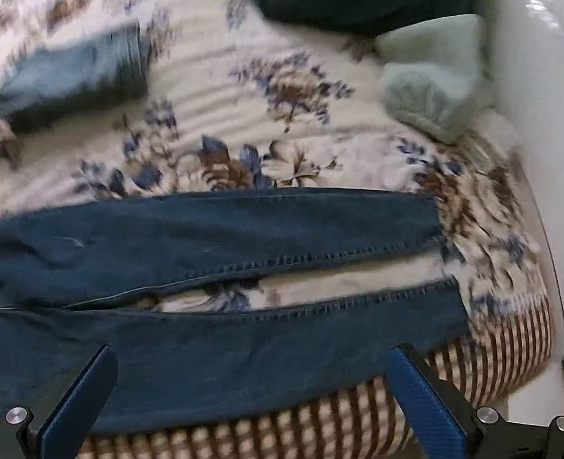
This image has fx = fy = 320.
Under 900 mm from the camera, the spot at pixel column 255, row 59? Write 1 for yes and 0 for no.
1
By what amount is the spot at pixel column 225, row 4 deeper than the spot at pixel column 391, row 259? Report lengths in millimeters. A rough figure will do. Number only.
128
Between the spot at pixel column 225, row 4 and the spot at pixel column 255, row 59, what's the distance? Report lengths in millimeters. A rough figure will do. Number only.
204
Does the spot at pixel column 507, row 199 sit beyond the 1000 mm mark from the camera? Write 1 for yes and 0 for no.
0
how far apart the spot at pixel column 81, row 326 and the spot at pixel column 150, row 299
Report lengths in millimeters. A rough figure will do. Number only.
95
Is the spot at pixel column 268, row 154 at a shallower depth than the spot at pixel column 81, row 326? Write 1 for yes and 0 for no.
0
